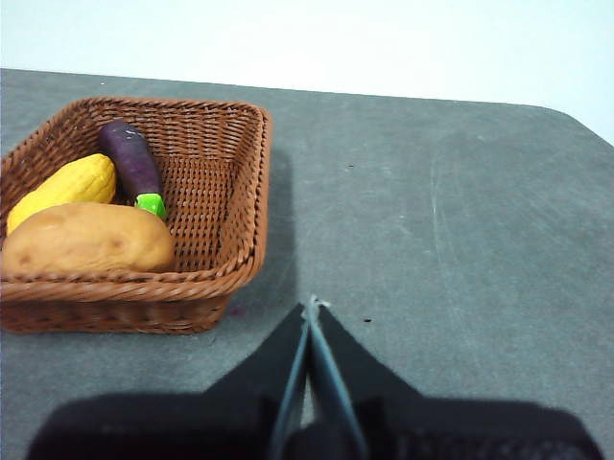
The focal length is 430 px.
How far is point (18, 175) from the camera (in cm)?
31.2
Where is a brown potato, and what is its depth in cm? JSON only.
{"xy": [88, 241], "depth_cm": 23.7}
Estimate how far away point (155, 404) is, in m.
0.06
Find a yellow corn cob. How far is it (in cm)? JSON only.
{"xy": [65, 189], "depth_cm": 29.9}
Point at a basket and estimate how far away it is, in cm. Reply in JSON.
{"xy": [225, 193], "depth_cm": 40.0}
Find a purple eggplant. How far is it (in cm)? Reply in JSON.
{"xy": [132, 163], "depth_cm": 35.4}
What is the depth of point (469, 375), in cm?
26.4
